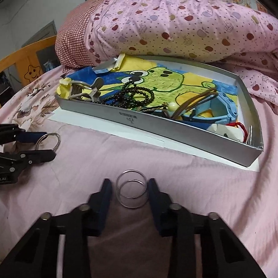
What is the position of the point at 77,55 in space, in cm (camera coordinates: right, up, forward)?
(-20.6, 30.1, 35.9)

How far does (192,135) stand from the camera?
12.8cm

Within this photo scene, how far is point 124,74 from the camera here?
1.003ft

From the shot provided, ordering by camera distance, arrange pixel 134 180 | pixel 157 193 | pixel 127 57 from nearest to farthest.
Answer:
1. pixel 157 193
2. pixel 134 180
3. pixel 127 57

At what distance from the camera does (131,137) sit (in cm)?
16.1

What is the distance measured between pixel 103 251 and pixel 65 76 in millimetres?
529

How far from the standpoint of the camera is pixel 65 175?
0.418 feet

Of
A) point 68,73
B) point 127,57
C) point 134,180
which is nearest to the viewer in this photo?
point 134,180

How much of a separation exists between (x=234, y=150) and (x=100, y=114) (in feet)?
0.577

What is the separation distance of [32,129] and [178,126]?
260 millimetres

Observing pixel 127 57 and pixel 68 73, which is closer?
pixel 127 57

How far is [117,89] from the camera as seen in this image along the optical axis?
0.832 ft

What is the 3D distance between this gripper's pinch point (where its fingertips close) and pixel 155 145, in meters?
0.053

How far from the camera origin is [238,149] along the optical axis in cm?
10.6

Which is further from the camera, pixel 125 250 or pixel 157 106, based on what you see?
pixel 157 106

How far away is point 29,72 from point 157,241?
2.263ft

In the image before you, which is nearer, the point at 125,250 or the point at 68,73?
the point at 125,250

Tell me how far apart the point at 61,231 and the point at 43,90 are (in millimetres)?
422

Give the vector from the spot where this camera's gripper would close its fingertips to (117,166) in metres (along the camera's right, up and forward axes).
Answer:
(-0.014, 0.018, 0.007)

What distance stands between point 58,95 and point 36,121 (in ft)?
0.250

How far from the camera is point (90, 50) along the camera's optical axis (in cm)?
32.0

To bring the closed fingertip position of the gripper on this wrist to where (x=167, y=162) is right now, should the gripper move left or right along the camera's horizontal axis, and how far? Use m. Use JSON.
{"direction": "right", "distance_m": 0.037}

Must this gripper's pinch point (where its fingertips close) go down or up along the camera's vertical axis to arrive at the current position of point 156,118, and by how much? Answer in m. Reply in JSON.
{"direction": "up", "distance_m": 0.067}

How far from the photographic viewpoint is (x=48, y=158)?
0.141m

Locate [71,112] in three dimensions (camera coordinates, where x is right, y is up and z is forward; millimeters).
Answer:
(-125, 51, 219)

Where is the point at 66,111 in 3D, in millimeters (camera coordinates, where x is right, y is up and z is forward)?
(-140, 56, 226)

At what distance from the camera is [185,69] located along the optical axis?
28.9 centimetres
